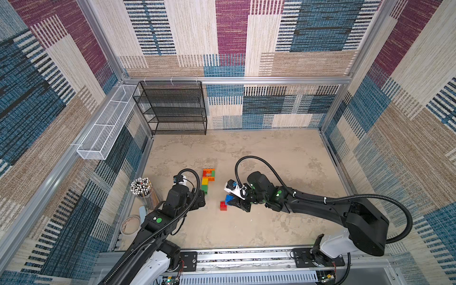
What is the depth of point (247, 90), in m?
1.042
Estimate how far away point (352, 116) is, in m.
0.973
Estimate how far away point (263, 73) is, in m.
0.964
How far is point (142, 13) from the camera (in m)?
0.736
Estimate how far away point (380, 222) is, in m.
0.461
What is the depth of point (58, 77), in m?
0.601
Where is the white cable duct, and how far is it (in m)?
(311, 278), 0.712 m
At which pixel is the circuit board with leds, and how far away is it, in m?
(325, 277), 0.723 m
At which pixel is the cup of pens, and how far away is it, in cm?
(142, 187), 76.7 cm
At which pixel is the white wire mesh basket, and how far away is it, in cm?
(97, 144), 71.6 cm
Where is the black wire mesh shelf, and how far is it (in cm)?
(169, 107), 112.0 cm
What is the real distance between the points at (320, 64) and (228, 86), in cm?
48.8
